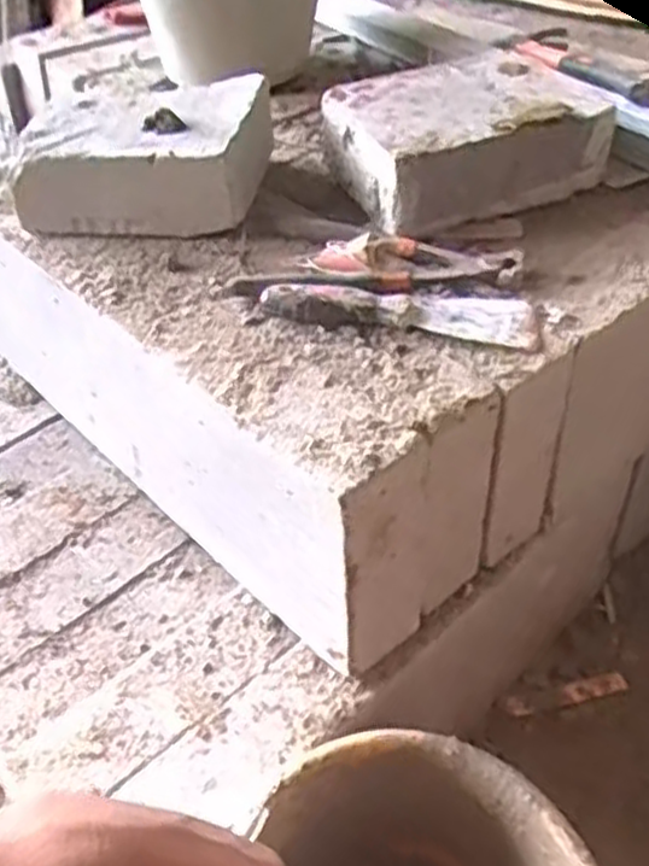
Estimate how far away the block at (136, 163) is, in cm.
76.8
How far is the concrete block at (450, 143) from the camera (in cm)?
75.7
